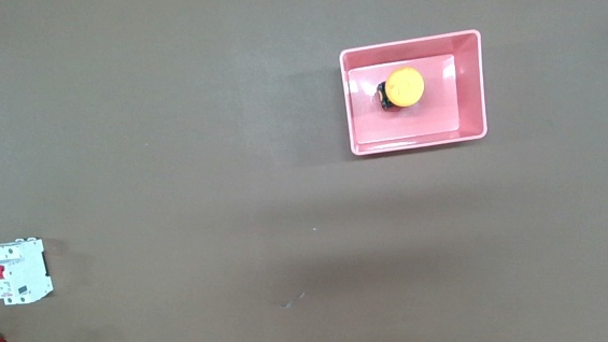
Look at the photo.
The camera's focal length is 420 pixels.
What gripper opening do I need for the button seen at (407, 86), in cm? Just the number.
4.0
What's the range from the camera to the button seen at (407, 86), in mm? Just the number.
421
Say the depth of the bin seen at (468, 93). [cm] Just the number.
46.5
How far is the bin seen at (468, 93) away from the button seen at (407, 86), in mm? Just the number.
90
